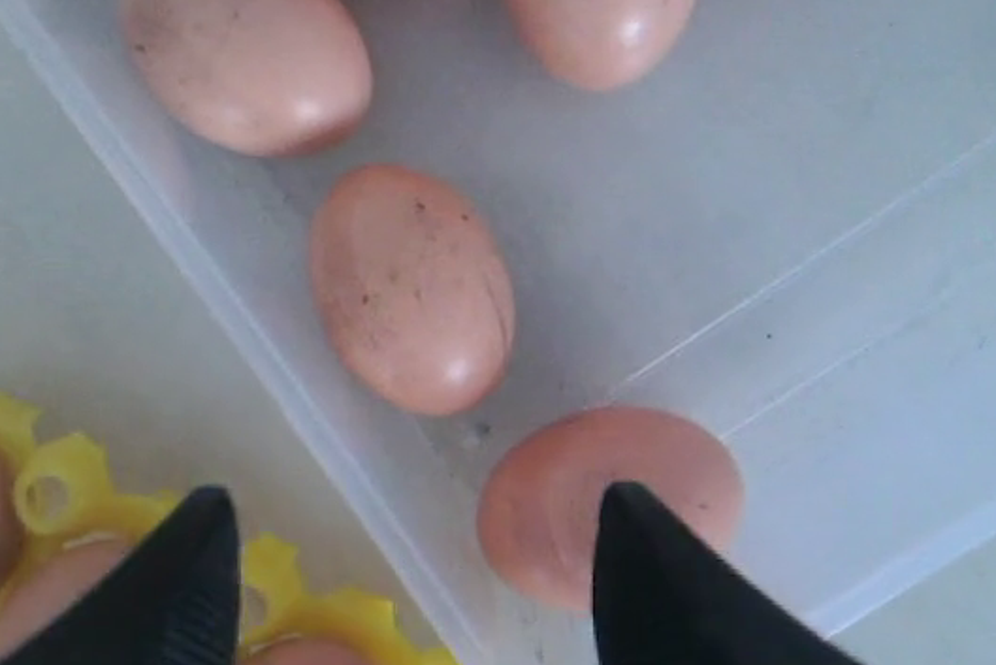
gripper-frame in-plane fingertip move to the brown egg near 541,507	right: 2.6 cm, then down: 3.7 cm
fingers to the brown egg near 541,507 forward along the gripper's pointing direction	6.7 cm
